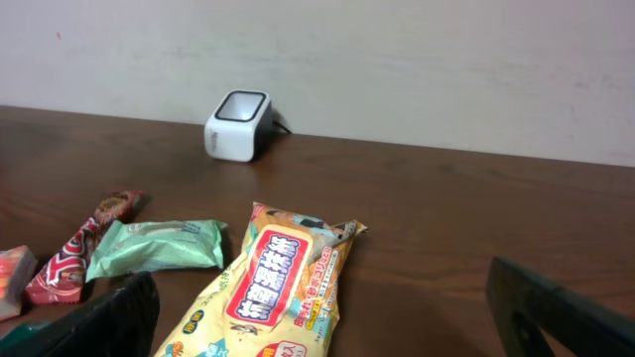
[INFO] fingertip proximity the wipes packet located at (142, 247) or the red-brown snack packet located at (56, 284): the wipes packet
